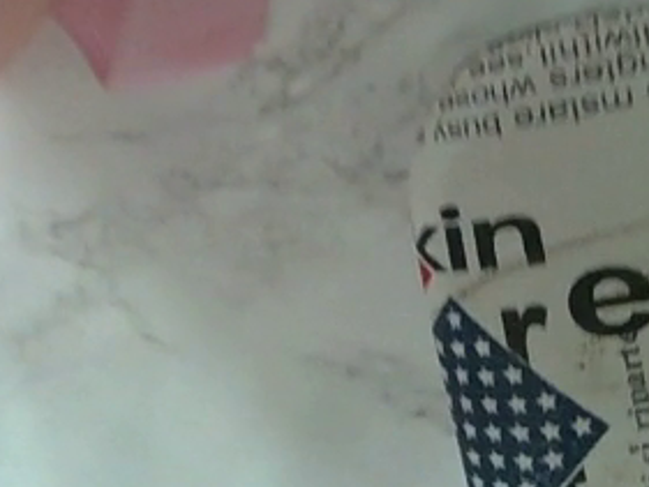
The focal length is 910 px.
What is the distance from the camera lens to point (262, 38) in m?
0.17

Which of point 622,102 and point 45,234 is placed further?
point 45,234

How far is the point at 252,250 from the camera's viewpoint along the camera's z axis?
0.615 ft

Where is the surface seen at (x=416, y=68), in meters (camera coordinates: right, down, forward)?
(0.017, -0.032, 0.162)

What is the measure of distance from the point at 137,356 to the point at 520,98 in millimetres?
116

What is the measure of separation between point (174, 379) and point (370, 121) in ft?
0.25

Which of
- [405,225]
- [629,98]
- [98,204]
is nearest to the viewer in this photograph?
[629,98]

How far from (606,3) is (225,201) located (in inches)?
3.31

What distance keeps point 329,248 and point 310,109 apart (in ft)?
0.09

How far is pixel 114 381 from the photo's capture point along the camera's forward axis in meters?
0.21

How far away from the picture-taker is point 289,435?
0.643 ft

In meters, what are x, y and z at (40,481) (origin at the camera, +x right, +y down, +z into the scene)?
(-0.070, 0.058, 0.231)

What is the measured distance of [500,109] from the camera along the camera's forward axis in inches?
5.01

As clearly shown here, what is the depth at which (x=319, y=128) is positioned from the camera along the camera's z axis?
0.570 ft

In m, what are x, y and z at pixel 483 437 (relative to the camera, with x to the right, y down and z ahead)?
(0.023, 0.028, 0.136)

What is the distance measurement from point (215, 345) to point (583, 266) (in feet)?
0.32

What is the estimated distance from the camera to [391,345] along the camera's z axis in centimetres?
18.0

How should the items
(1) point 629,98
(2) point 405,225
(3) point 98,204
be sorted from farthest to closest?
(3) point 98,204 > (2) point 405,225 > (1) point 629,98

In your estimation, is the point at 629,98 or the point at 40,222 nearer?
the point at 629,98

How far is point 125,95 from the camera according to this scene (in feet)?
0.62

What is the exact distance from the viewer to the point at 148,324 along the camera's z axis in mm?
204

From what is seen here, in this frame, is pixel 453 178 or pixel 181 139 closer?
pixel 453 178

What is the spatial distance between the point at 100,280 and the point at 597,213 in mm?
122
